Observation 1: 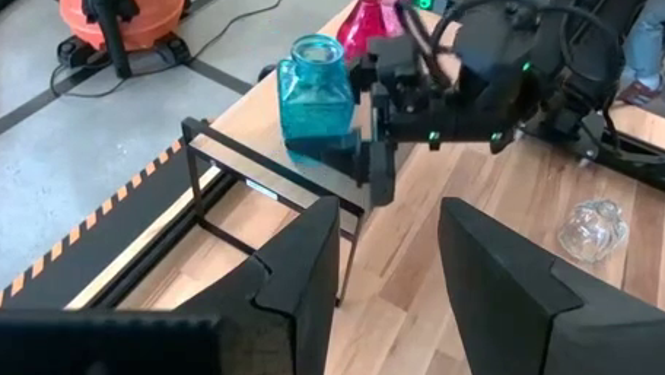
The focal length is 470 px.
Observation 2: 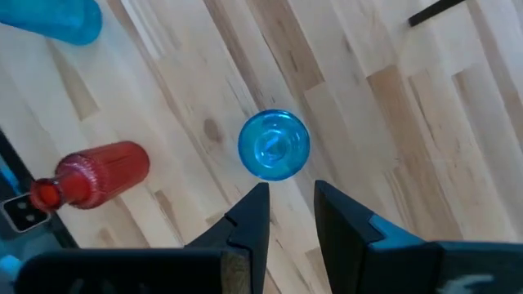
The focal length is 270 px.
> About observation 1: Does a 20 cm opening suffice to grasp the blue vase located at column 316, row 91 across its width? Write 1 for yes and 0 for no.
1
